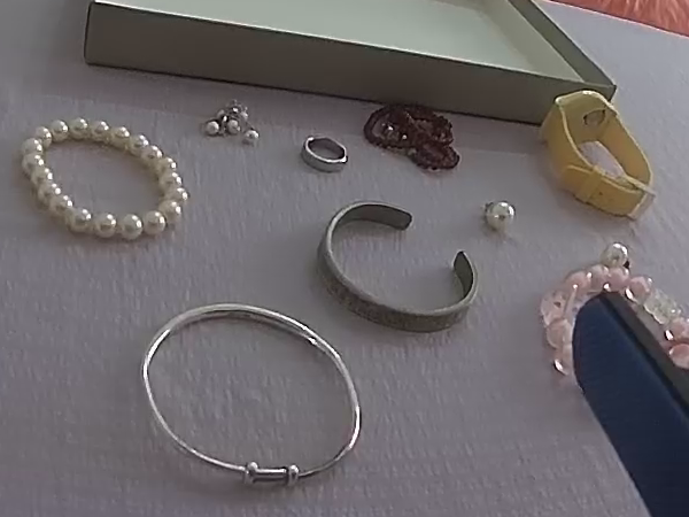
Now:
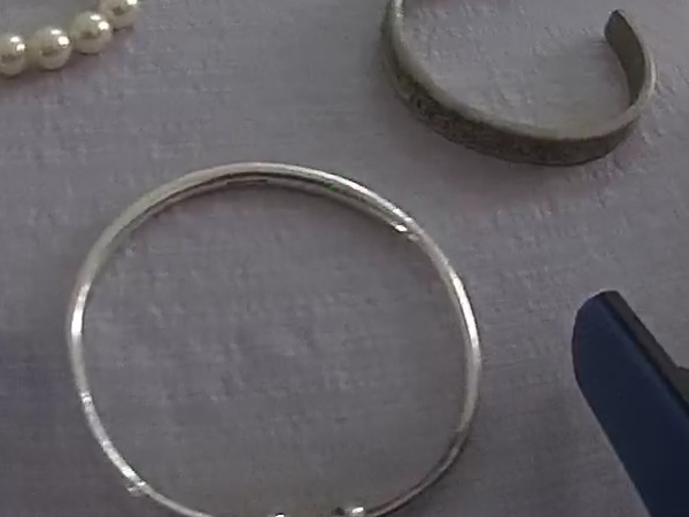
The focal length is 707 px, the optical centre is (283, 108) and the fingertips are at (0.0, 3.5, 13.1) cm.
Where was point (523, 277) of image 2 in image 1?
[385, 383]
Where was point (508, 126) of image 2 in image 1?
[385, 305]
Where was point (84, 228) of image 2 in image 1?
[148, 327]
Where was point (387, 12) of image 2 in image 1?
[322, 240]
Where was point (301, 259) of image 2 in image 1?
[266, 359]
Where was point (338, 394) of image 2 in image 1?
[282, 423]
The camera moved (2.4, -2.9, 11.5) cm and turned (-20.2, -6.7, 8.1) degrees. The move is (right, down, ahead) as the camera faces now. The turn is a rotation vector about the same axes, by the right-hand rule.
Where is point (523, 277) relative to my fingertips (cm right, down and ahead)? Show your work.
Same point in image 1: (385, 383)
Lens distortion: too large to triangulate
Depth by eye ≈ 12.6 cm
Right of the camera ≈ 4.5 cm
Down from the camera ≈ 3.2 cm
Offset = (right, down, depth) - fingertips = (4.5, 3.2, 12.6) - (0.0, 3.5, 13.1) = (4.5, -0.3, -0.5) cm
Between the fingers? maybe
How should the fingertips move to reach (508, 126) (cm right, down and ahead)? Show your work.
Same point in image 1: (385, 305)
Lens distortion: too large to triangulate
Depth by eye ≈ 13.8 cm
Right of the camera = (x - centre x) × depth / focal length = (508 - 283) × 13.8 / 707 = 4.4 cm
Down from the camera = (y - centre y) × depth / focal length = (126 - 108) × 13.8 / 707 = 0.4 cm
Offset = (right, down, depth) - fingertips = (4.4, 0.4, 13.8) - (0.0, 3.5, 13.1) = (4.4, -3.1, 0.7) cm
Between the fingers? no
